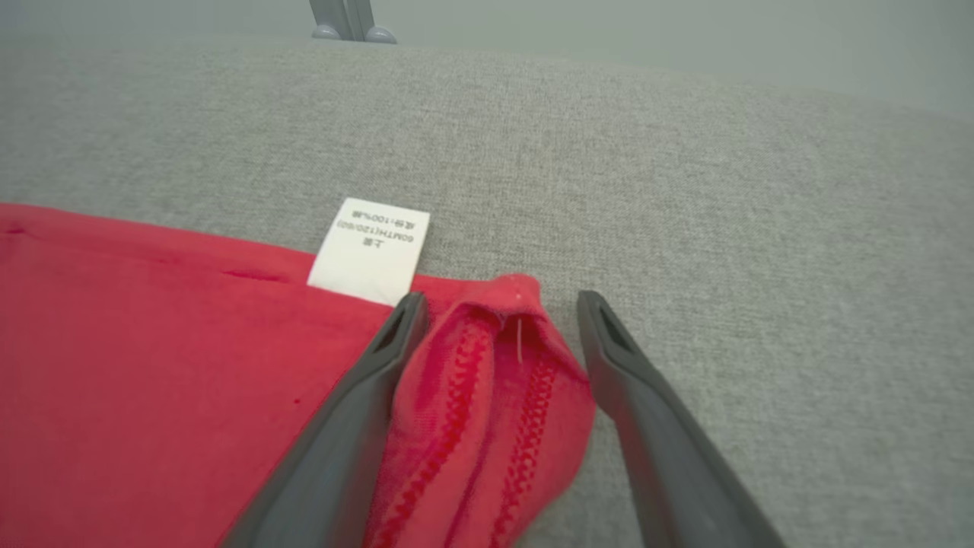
The distance from the camera to the white care label at pixel x=371, y=250 comes out to 4.2 inches.
Width-wise, the white care label at pixel x=371, y=250 comes in at 1.1 inches.
